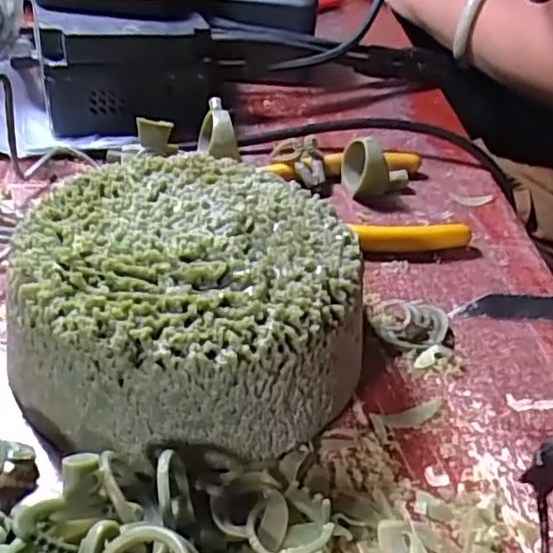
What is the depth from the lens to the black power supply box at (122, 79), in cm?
31.2
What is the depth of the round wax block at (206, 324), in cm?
20.0
